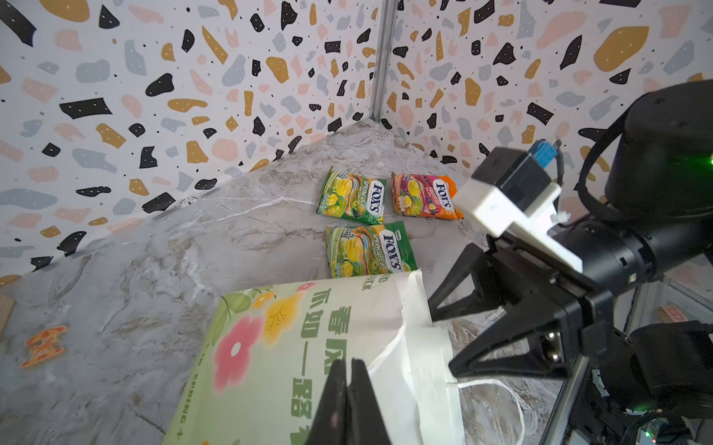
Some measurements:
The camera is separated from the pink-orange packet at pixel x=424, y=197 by 56.1 centimeters.
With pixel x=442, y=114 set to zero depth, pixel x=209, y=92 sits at -21.6 centimeters.
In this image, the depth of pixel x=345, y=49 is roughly 64.9 centimeters.
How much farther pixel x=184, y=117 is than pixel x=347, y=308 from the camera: 29.9 centimeters.
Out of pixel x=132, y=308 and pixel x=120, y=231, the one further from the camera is pixel x=120, y=231.
